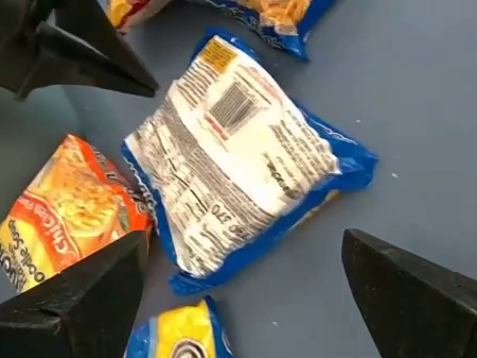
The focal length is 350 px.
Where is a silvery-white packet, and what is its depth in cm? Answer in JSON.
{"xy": [239, 159], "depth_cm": 16.7}
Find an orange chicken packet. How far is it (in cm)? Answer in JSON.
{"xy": [70, 217], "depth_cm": 22.6}
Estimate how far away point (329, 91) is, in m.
0.182
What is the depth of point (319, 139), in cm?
14.7
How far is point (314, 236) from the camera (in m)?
0.167
